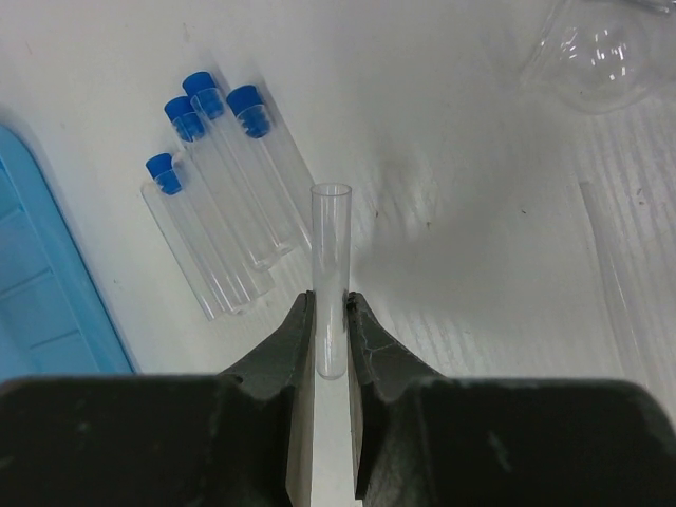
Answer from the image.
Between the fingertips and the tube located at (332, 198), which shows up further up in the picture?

The tube located at (332, 198)

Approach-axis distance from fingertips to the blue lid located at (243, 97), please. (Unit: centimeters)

Roughly 7.0cm

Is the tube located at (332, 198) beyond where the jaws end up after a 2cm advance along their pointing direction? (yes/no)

Yes

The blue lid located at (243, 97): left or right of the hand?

Left

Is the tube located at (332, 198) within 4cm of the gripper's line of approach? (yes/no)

Yes

